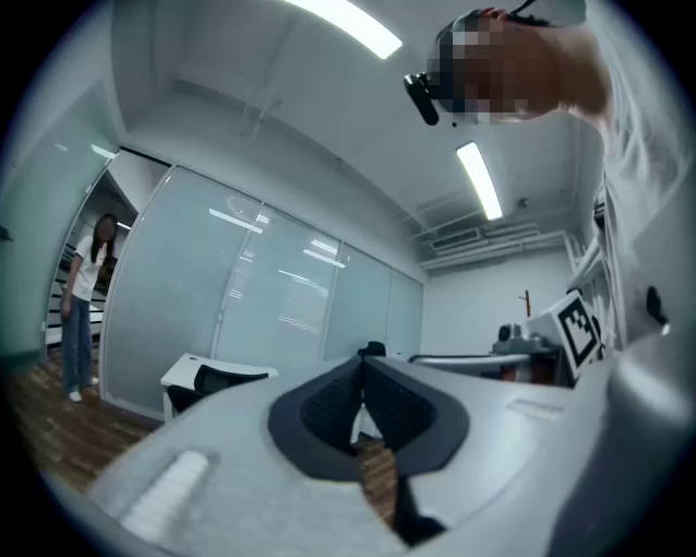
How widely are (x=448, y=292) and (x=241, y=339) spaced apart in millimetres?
3828

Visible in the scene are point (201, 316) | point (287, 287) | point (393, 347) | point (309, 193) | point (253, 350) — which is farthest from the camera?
point (393, 347)

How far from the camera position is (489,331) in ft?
7.899

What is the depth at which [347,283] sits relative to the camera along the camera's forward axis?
243.2cm

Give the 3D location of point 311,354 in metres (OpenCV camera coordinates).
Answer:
(-0.460, 0.951, 1.932)

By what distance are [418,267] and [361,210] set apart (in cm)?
190.4

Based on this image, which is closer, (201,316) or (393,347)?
(201,316)

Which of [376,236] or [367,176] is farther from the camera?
[376,236]

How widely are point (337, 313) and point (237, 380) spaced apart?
1700 mm

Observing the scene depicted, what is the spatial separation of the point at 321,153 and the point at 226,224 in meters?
1.914

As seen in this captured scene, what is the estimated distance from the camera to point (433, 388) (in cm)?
6.3

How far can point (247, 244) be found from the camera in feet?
5.546

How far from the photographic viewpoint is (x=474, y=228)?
243.0cm

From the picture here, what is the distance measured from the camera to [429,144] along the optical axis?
5.673ft

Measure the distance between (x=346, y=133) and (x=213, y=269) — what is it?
238.4 centimetres

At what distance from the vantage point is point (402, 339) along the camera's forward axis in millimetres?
2960

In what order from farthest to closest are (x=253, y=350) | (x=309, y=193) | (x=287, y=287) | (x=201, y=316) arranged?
(x=309, y=193) → (x=287, y=287) → (x=253, y=350) → (x=201, y=316)

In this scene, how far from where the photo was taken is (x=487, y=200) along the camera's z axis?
159.4 cm

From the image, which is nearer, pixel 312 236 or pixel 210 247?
pixel 210 247

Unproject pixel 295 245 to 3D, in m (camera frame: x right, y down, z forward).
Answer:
(-0.679, -0.427, 2.038)

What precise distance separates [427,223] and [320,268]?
2489 mm

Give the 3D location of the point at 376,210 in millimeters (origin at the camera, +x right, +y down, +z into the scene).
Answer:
(568, -1350, 3077)

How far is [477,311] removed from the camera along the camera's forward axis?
2708mm
